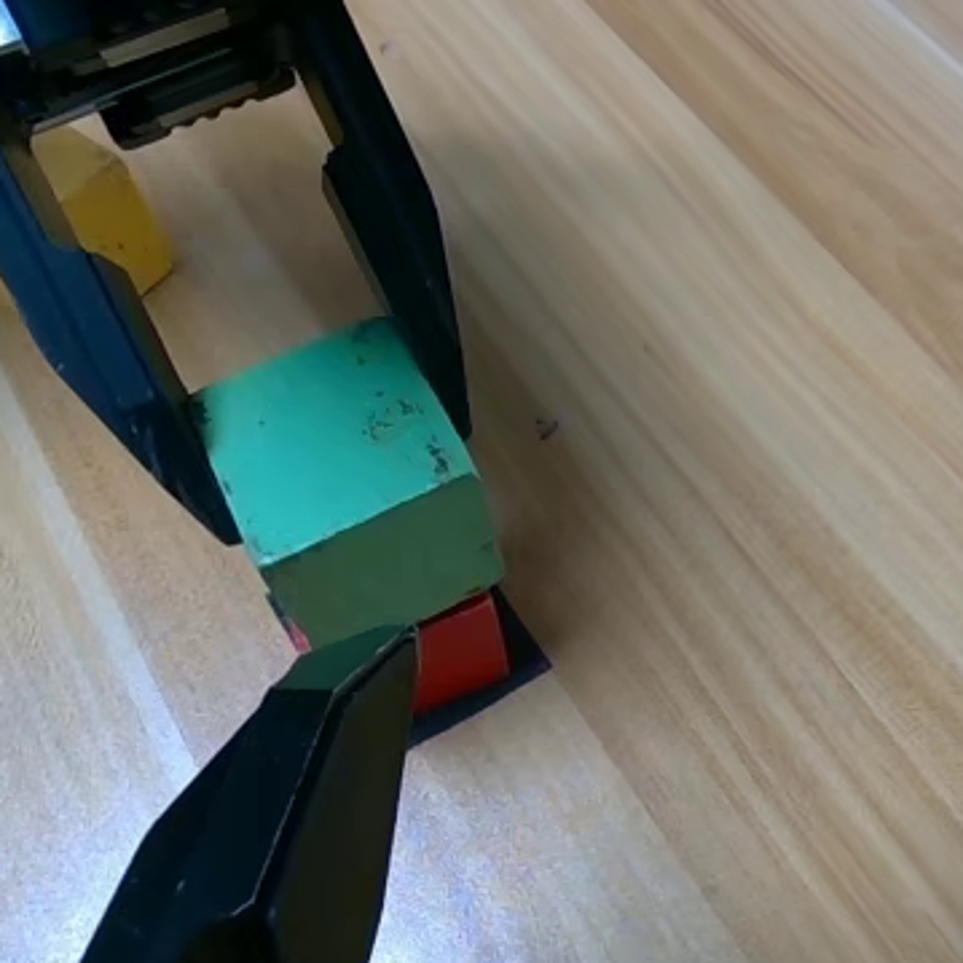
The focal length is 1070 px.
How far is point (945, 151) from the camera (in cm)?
33.6
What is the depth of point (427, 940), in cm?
22.5
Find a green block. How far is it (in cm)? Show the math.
Position in the image: (336, 454)
Opposite edges: (241, 536), (460, 441)
Span in pixels = √((460 − 241)² + (536 − 441)²) = 239 px
Actual span ≈ 4.0 cm
Distance from the camera = focal length × actual span / span in pixels = 1070 × 4.0 / 239 = 17.9 cm
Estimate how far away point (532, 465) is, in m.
0.28
